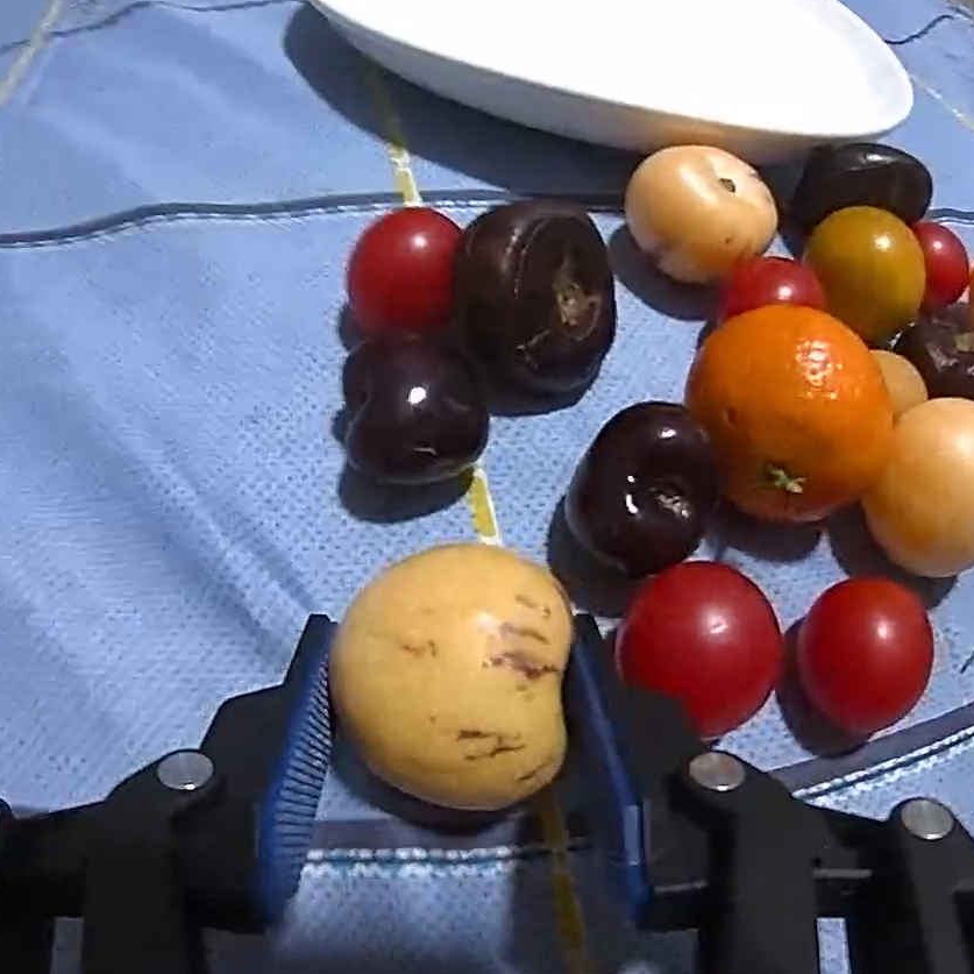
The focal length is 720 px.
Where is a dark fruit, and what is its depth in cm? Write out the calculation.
Position in the image: (642, 495)
Edges: (605, 562), (689, 415)
Size in the image = √((689 - 605)² + (562 - 415)²) = 169 px
Actual size ≈ 3.1 cm
Depth = focal length × actual size / size in the image = 720 × 3.1 / 169 = 13.2 cm
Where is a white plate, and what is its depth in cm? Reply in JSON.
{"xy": [590, 22], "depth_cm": 26.8}
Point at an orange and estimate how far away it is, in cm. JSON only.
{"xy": [784, 390], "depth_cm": 12.2}
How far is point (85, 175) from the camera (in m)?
0.20
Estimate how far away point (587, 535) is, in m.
0.13
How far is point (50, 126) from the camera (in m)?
0.21
